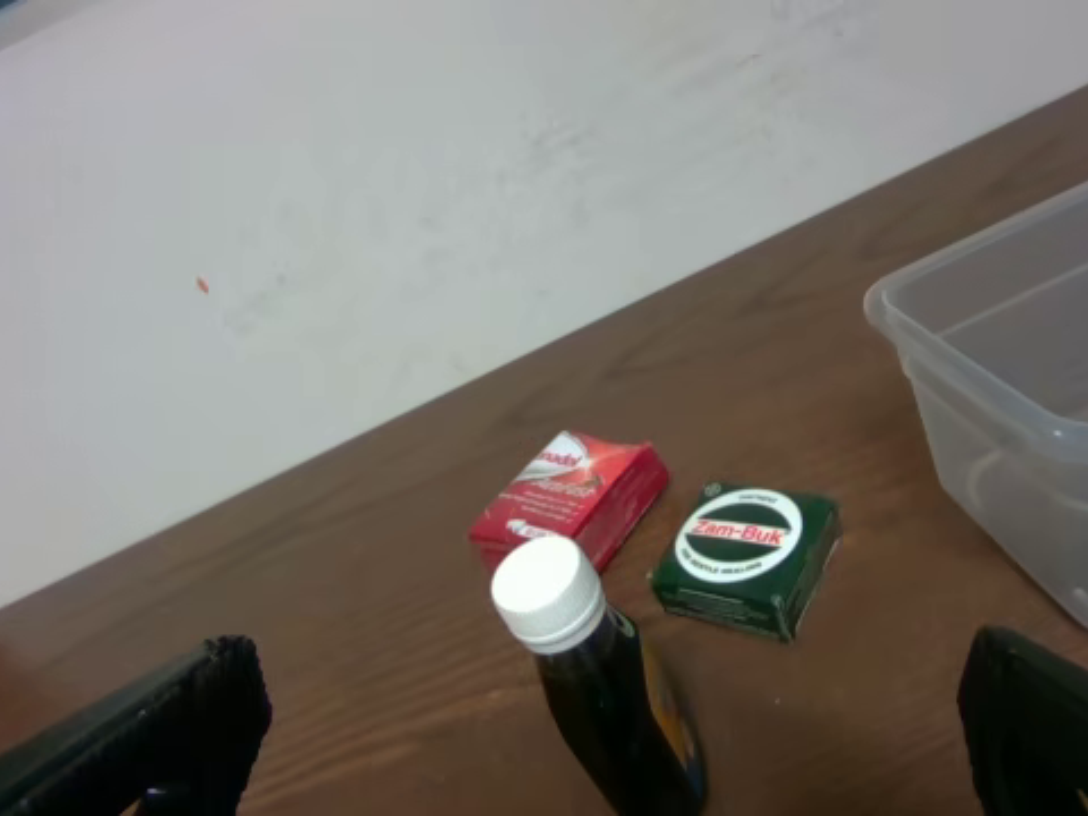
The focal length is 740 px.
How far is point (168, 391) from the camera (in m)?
0.615
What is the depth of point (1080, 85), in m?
0.619
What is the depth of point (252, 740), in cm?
9.3
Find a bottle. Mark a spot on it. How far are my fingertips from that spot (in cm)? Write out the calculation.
Where the fingertips would meet: at (586, 670), depth ≈ 9.5 cm
Bottle: at (617, 712), depth ≈ 22.1 cm
Forward = object depth − fingertip depth = 22.1 − 9.5 = 12.6 cm
Right of the fingertips ≈ 0.8 cm
Down from the fingertips ≈ 5.7 cm
Distance = √(forward² + right² + down²) = √(12.6² + 0.8² + 5.7²) = 13.9 cm
